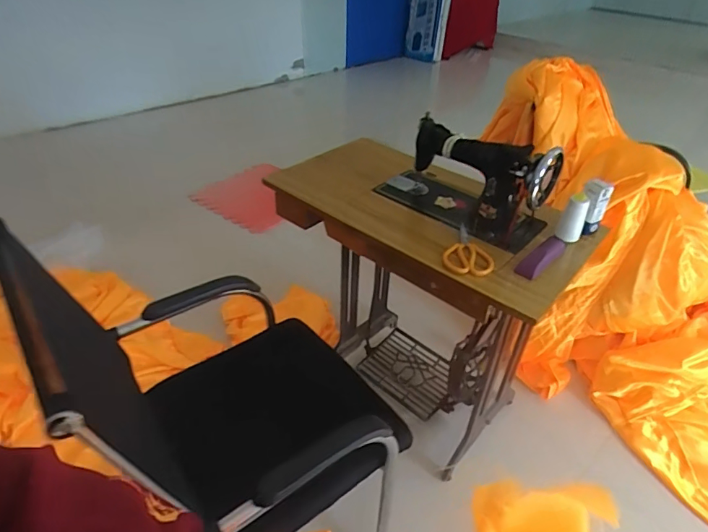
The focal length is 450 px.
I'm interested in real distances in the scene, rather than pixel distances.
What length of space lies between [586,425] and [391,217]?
100.9cm

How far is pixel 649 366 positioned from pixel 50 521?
5.450ft

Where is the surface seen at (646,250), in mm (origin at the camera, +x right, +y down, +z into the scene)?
(891, -47, 1382)

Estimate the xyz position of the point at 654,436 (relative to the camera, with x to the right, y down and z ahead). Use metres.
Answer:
(0.924, 0.526, 1.396)

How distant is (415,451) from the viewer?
1.429 meters

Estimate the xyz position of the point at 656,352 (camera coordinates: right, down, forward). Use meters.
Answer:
(0.993, 0.284, 1.489)

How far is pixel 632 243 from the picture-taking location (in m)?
1.397

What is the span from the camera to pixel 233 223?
2407 millimetres

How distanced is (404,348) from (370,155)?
69.0cm

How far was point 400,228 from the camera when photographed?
1.107 m

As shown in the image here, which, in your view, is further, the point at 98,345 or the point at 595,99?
the point at 595,99

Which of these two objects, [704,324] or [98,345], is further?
[704,324]

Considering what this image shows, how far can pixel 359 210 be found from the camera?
116.9cm

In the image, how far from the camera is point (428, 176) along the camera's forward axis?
1.191 m

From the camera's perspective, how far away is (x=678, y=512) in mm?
1298

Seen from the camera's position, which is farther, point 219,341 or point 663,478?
point 219,341

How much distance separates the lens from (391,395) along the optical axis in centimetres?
150.6

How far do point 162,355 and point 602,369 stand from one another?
1522 mm

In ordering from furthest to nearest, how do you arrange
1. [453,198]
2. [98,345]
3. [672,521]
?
1. [672,521]
2. [453,198]
3. [98,345]

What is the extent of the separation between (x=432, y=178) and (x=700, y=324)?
3.576 ft

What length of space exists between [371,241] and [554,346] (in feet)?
2.983

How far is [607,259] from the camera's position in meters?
1.407

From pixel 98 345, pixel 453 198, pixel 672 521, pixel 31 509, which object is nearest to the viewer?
pixel 31 509
